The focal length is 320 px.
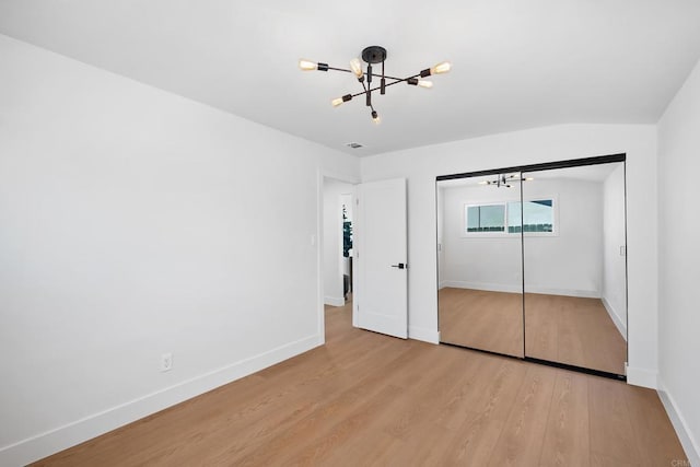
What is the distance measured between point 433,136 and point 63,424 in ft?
13.3

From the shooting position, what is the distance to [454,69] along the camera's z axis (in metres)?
2.12

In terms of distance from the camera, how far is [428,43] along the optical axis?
1820 mm

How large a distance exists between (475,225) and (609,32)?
2431 mm

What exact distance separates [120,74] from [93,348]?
6.39ft

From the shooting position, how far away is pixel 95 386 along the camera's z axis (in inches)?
85.7

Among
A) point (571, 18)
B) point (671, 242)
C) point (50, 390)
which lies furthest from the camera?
point (671, 242)

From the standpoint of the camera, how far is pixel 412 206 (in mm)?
4242

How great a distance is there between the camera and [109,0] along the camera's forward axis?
1531 mm

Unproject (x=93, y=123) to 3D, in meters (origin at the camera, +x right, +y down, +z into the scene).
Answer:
(-1.78, -0.77, 2.19)

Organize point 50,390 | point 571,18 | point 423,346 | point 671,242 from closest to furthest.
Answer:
point 571,18 < point 50,390 < point 671,242 < point 423,346

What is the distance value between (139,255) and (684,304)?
3858 millimetres

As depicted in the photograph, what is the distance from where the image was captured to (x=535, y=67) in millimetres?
2072

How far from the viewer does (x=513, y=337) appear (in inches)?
144

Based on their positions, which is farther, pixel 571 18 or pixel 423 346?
pixel 423 346

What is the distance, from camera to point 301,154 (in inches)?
149

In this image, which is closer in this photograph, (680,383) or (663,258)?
(680,383)

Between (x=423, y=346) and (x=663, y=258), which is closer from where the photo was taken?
(x=663, y=258)

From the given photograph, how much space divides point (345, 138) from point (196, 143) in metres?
1.67

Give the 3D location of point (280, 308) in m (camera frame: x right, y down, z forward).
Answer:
(-0.77, 0.84, 3.50)

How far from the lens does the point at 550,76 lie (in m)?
2.18

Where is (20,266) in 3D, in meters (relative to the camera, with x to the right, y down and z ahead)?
(-1.99, 0.20, 1.91)

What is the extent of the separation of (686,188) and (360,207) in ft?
10.8
